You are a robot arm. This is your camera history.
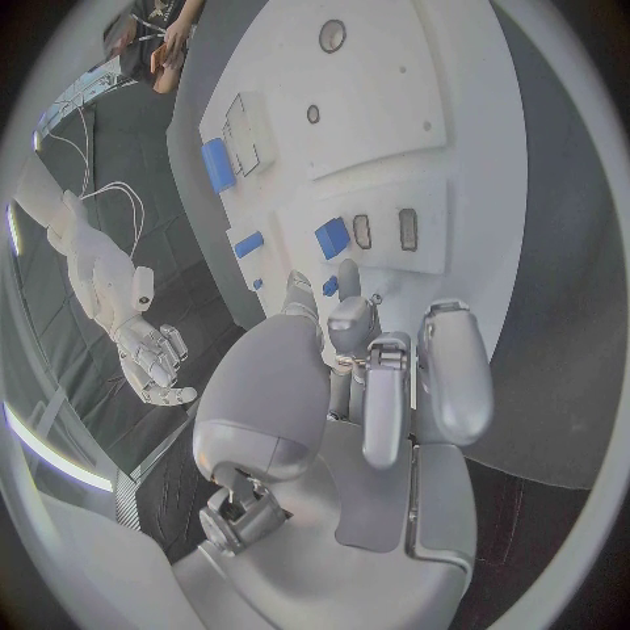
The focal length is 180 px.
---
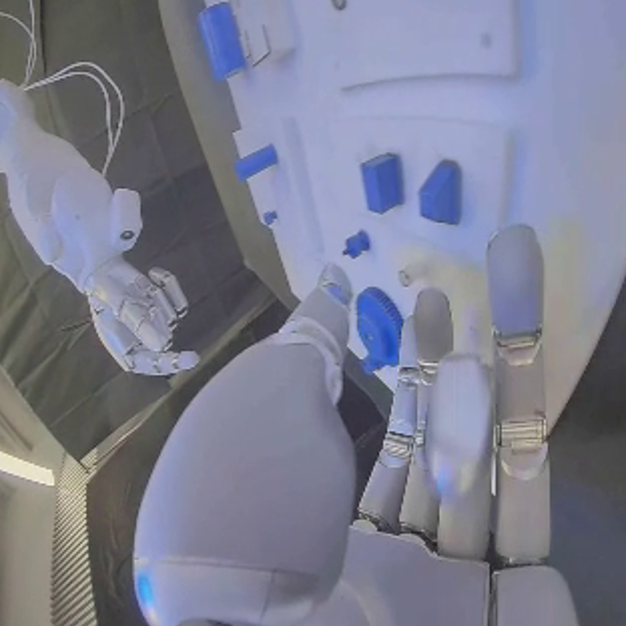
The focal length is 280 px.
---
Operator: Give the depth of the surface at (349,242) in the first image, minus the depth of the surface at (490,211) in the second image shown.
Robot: 5 cm
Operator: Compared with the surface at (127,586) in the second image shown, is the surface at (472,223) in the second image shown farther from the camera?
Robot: no
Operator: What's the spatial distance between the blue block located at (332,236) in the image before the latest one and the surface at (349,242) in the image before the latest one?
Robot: 2 cm
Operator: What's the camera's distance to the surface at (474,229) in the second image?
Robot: 11 cm
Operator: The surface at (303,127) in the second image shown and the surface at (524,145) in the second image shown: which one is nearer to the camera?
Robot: the surface at (524,145) in the second image shown
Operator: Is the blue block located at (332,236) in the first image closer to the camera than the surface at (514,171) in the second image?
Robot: no
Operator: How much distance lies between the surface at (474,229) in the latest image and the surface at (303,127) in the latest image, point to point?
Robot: 16 cm
